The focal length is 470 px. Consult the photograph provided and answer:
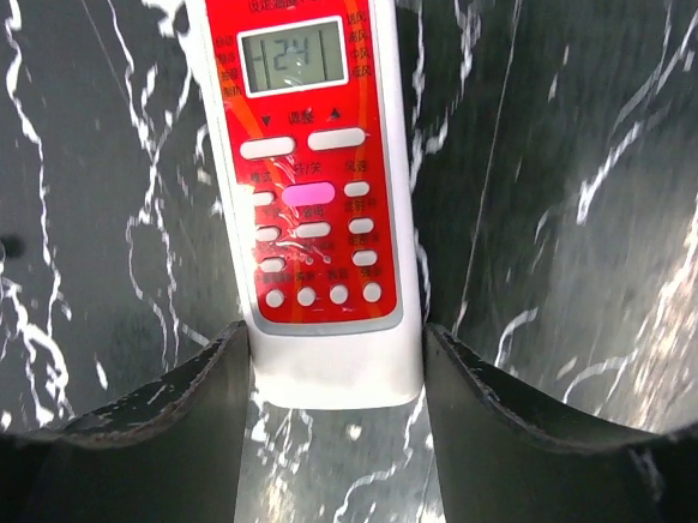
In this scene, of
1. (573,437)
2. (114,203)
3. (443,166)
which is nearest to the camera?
(573,437)

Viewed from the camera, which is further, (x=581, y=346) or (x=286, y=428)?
(x=286, y=428)

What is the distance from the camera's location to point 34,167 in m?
0.16

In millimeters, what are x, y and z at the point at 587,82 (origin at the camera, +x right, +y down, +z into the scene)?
(63, -47, 125)

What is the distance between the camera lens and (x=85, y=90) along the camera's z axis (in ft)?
0.50

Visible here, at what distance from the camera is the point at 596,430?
0.07 m

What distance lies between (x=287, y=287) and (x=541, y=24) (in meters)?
0.10

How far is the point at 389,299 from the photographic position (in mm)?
123

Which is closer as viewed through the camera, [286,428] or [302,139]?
[302,139]

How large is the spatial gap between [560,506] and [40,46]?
187 mm

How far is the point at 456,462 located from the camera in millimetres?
103

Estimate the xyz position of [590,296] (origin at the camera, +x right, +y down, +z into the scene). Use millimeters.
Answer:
(72, 11, 139)

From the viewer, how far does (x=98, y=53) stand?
14.9 cm

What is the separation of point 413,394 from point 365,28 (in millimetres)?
96

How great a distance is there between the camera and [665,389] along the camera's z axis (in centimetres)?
14.2

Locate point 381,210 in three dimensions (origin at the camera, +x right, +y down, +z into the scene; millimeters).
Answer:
(8, -13, 117)

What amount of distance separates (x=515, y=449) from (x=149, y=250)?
0.14 m

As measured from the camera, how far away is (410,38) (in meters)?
0.13

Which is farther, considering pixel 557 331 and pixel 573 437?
pixel 557 331

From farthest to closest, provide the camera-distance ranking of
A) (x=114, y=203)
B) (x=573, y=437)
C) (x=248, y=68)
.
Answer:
1. (x=114, y=203)
2. (x=248, y=68)
3. (x=573, y=437)

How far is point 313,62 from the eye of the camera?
0.11m

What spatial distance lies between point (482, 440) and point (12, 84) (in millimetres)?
181

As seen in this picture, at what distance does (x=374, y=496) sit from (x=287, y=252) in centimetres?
10.6
